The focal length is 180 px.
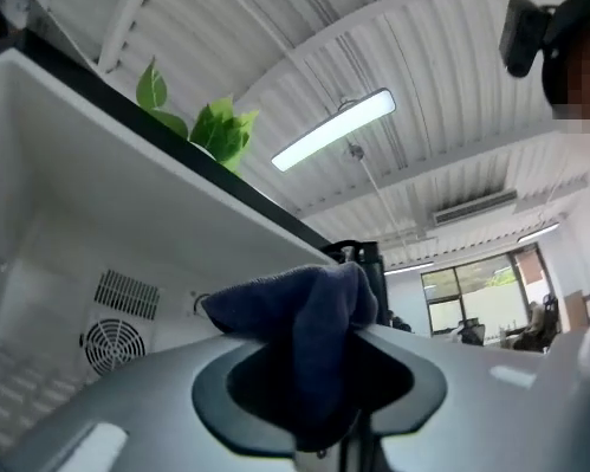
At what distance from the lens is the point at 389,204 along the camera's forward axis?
93.31 inches

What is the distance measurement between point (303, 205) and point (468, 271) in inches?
162.39

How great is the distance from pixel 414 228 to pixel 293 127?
2.60 metres

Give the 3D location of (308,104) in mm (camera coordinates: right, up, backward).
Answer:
(98, 1183, -1397)

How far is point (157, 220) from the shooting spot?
13.6 cm

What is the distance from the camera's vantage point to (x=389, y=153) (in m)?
1.72

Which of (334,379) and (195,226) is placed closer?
(334,379)

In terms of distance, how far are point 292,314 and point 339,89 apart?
1758mm

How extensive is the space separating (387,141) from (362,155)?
19.69 inches

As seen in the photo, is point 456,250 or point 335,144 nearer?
point 335,144

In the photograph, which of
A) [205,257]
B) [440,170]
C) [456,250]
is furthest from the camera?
[456,250]

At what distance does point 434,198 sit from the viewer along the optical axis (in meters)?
2.13

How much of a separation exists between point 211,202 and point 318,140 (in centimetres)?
144.4

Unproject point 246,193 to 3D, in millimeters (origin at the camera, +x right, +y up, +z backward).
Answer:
(-34, 30, -124)

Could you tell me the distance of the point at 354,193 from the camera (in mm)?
2225

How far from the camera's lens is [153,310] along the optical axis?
19.7cm

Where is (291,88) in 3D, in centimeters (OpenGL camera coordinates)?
(-5.2, 125.9, -127.3)

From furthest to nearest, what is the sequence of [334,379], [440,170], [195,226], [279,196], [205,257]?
[279,196]
[440,170]
[205,257]
[195,226]
[334,379]

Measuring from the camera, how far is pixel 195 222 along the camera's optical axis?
13.6 cm

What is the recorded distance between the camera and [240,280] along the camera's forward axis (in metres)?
0.26

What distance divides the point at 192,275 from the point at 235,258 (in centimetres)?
11.2

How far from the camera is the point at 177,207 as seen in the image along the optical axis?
0.12 meters
